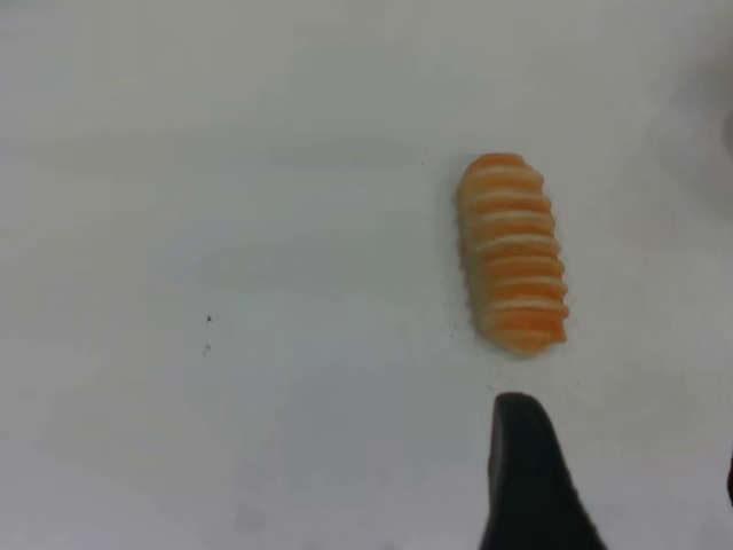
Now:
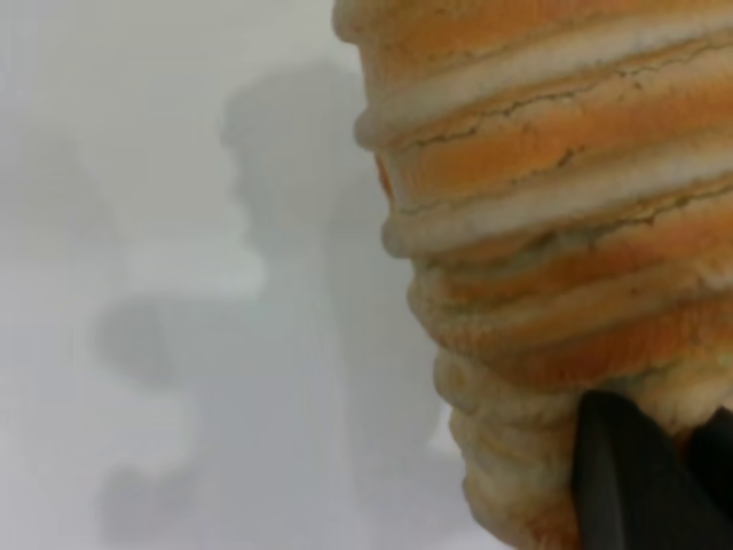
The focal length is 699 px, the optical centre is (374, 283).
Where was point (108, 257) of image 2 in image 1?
[368, 178]
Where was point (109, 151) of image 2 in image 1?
[377, 134]
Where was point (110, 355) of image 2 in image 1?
[361, 220]
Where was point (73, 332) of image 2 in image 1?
[346, 207]
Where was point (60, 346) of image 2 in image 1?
[339, 211]
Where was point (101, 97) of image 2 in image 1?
[378, 111]
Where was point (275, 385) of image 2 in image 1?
[437, 251]
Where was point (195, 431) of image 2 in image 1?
[394, 262]
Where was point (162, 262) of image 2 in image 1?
[392, 185]
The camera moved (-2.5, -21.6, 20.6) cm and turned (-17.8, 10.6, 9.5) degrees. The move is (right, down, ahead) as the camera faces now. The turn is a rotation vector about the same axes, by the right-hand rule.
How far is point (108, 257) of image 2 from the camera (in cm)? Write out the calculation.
Match in image 1: (368, 178)
Lens distortion: small
With the camera's turn undone = (368, 178) rotated by (17.8, -10.6, -9.5) degrees = (190, -54)
Shift in y = -54 - 257 = -311 px
Pixels from centre = -54 - 283 = -337 px
Depth = (focal length × move down - pixels from centre × move ahead) / shift = (699 × (-21.6) - (-337) × 20.6) / (-311) = (-15098.4 - (-6942.2)) / (-311) = -8156.2 / (-311) = 26.2 cm
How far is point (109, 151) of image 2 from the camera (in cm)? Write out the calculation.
Match in image 1: (377, 134)
Lens distortion: small
With the camera's turn undone = (377, 134) rotated by (17.8, -10.6, -9.5) degrees = (189, -110)
Shift in y = -110 - 151 = -261 px
Pixels from centre = -110 - 283 = -393 px
Depth = (focal length × move down - pixels from centre × move ahead) / shift = (699 × (-21.6) - (-393) × 20.6) / (-261) = (-15098.4 - (-8095.8)) / (-261) = -7002.6 / (-261) = 26.8 cm
